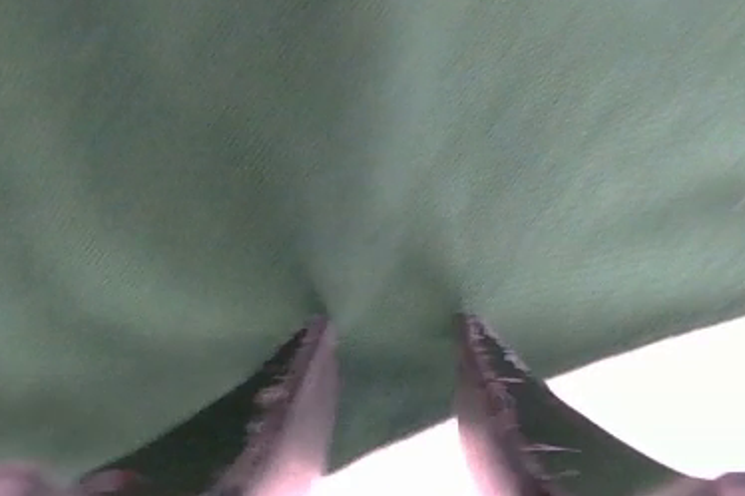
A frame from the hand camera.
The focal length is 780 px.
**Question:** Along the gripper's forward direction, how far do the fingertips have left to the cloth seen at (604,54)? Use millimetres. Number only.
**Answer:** 30

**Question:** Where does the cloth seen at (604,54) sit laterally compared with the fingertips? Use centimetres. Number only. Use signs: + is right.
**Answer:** +3.8

